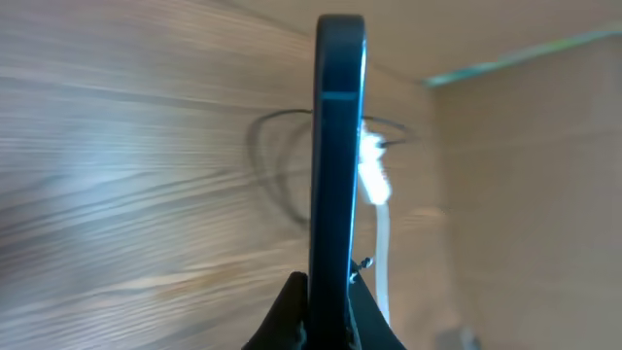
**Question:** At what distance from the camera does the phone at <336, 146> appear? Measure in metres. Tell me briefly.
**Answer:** Roughly 0.060m.

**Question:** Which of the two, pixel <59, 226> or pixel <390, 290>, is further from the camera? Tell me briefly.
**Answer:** That's pixel <390, 290>.

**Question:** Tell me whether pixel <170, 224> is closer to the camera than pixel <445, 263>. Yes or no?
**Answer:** Yes

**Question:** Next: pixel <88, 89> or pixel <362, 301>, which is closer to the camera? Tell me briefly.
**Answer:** Pixel <362, 301>, by the look of it.

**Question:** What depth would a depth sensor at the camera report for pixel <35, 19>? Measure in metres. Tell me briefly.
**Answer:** Somewhere near 0.311m.

